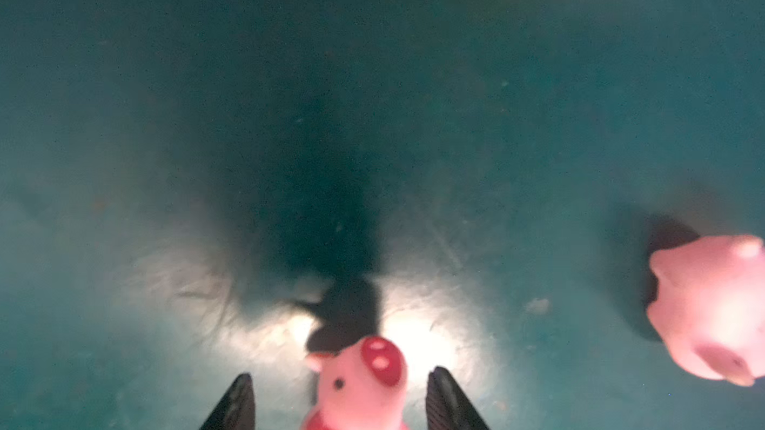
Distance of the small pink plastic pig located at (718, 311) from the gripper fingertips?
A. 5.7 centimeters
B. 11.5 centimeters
B. 11.5 centimeters
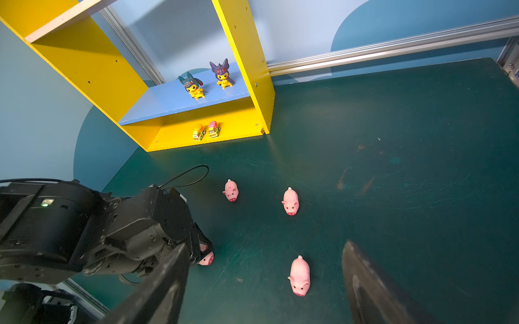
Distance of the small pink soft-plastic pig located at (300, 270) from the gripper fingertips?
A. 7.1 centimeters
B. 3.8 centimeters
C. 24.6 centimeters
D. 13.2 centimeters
C. 24.6 centimeters
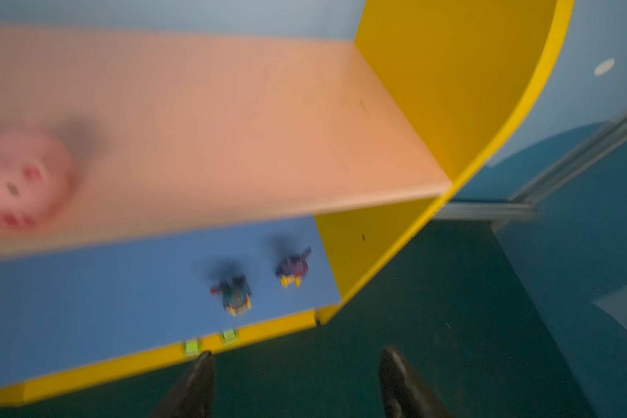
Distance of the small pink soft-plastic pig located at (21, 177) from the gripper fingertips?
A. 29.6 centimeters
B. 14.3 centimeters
B. 14.3 centimeters
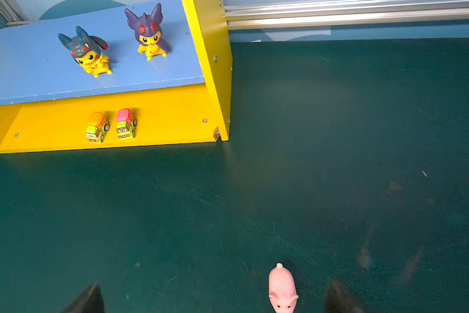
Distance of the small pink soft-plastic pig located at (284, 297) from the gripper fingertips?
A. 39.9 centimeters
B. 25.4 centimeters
B. 25.4 centimeters
